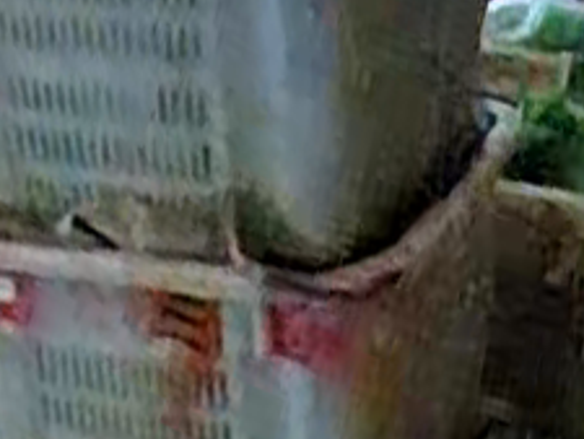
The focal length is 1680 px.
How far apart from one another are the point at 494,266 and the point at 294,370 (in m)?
0.349

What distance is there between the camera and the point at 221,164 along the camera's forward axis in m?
1.238

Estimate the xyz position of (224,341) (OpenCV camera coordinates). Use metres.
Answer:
(-0.051, 0.092, 1.280)

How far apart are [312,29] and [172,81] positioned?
0.362 feet

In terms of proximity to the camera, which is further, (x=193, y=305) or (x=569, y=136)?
(x=569, y=136)

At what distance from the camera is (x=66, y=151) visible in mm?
1234

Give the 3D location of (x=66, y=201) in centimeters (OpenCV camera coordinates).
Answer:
(-16.9, -1.4, 127.0)

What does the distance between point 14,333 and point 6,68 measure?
8.56 inches

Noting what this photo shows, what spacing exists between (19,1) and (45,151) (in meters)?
0.112

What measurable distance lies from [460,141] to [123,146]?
51.1 cm

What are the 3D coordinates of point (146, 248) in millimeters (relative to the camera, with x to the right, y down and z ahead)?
(-108, 21, 1263)

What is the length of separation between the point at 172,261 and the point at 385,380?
23.0 centimetres

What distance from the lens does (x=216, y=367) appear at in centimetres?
129.0

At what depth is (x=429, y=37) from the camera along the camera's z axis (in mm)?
1542

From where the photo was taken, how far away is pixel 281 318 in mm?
1288

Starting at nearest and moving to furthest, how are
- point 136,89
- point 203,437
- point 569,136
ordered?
point 136,89
point 203,437
point 569,136

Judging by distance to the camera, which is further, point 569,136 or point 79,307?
point 569,136

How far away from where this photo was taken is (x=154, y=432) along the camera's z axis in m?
1.319

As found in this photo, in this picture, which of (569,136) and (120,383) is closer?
(120,383)

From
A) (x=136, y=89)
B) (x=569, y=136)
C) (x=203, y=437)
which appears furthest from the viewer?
(x=569, y=136)

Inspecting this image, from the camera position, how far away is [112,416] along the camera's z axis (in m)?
1.329

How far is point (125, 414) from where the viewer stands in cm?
132.1

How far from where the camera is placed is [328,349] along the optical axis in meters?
1.324
